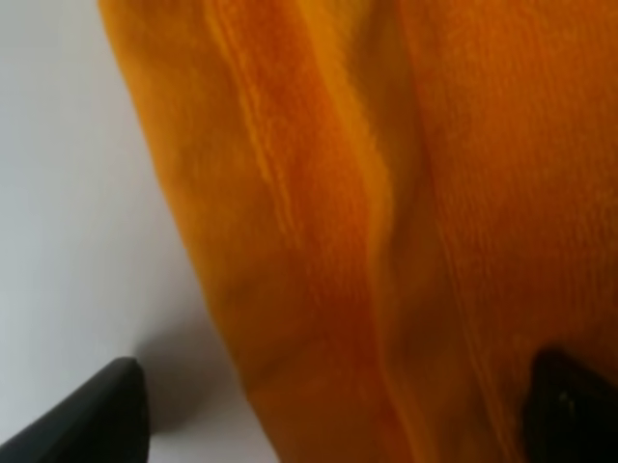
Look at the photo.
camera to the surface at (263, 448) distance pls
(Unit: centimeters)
12.5
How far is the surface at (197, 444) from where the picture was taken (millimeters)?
126
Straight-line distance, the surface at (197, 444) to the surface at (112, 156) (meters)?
0.063
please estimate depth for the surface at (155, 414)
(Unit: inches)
5.0
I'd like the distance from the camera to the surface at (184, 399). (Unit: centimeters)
12.6
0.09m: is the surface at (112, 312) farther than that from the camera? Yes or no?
Yes
